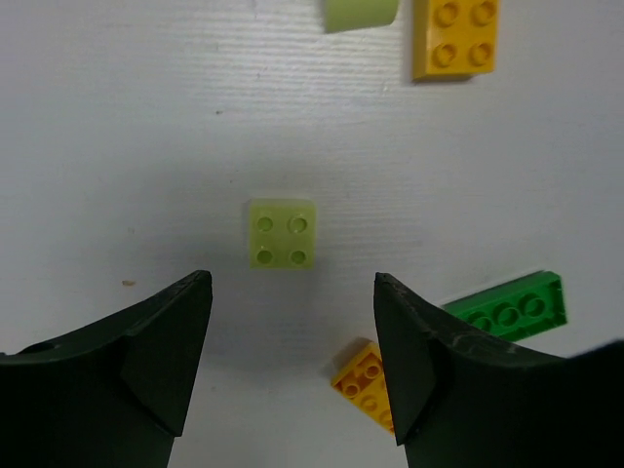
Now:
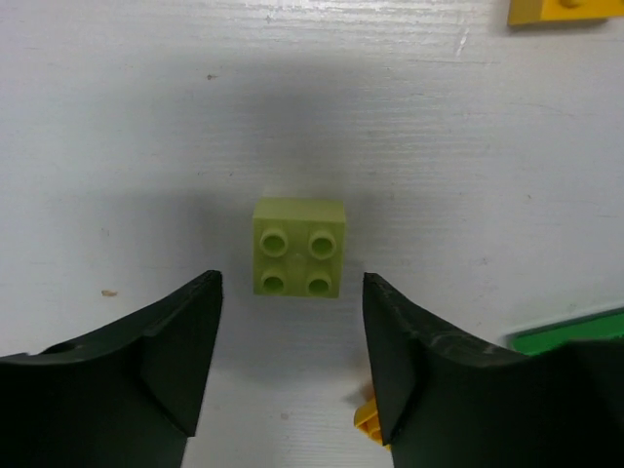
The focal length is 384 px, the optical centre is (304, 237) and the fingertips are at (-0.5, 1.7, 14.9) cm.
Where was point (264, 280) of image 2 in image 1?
[258, 253]
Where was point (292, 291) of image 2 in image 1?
[278, 261]
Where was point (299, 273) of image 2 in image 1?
[284, 247]
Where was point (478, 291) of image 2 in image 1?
[416, 266]
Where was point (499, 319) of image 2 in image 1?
[435, 290]
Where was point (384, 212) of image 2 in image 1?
[342, 207]
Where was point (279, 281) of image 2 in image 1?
[269, 254]
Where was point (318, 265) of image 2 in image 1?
[297, 240]
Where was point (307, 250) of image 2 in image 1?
[289, 228]
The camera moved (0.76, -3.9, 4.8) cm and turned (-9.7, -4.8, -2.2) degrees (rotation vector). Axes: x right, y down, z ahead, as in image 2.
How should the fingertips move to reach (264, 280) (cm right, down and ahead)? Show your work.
In image 1: (258, 253)
Lens distortion: small
With the camera's turn undone = (258, 253) rotated by (9.7, 4.8, 2.2) degrees = (291, 187)
Disparity in y = 187 − 280 = -93 px
Pixels from centre = 187 − 237 = -50 px
Depth = (focal length × move down − pixels from centre × move ahead) / disparity = (384 × (-3.9) − (-50) × 4.8) / (-93) = (-1497.6 − (-240)) / (-93) = -1257.6 / (-93) = 13.5 cm
Right of the camera = (x − centre x) × depth / focal length = (264 − 304) × 13.5 / 384 = -1.4 cm
Down from the camera = (y − centre y) × depth / focal length = (280 − 237) × 13.5 / 384 = 1.5 cm
From the fingertips = (right, down, depth) − fingertips = (-1.4, 1.5, 13.5) − (-0.5, 1.7, 14.9) = (-0.9, -0.2, -1.4) cm
Between the fingers? maybe
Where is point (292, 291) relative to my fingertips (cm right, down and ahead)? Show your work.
In image 1: (278, 261)
Lens distortion: small
With the camera's turn undone = (278, 261) rotated by (9.7, 4.8, 2.2) degrees = (311, 195)
Disparity in y = 195 − 291 = -96 px
Pixels from centre = 195 − 237 = -42 px
Depth = (focal length × move down − pixels from centre × move ahead) / disparity = (384 × (-3.9) − (-42) × 4.8) / (-96) = (-1497.6 − (-201.6)) / (-96) = -1296 / (-96) = 13.5 cm
Right of the camera = (x − centre x) × depth / focal length = (292 − 304) × 13.5 / 384 = -0.4 cm
Down from the camera = (y − centre y) × depth / focal length = (291 − 237) × 13.5 / 384 = 1.9 cm
From the fingertips = (right, down, depth) − fingertips = (-0.4, 1.9, 13.5) − (-0.5, 1.7, 14.9) = (0.1, 0.2, -1.4) cm
Between the fingers? yes
